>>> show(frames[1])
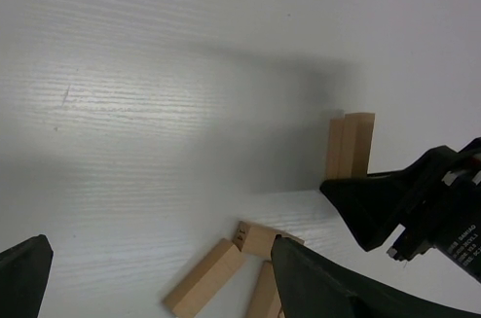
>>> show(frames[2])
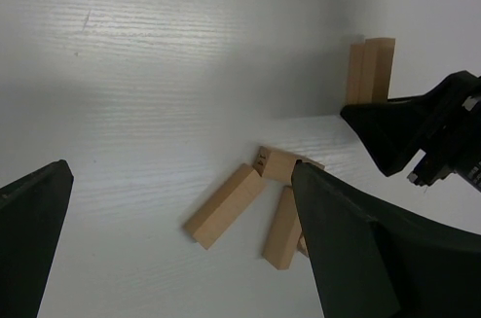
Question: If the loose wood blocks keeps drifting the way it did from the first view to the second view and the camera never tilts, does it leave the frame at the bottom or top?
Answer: top

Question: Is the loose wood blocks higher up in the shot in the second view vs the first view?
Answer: yes

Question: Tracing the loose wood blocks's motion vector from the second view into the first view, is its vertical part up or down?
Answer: down

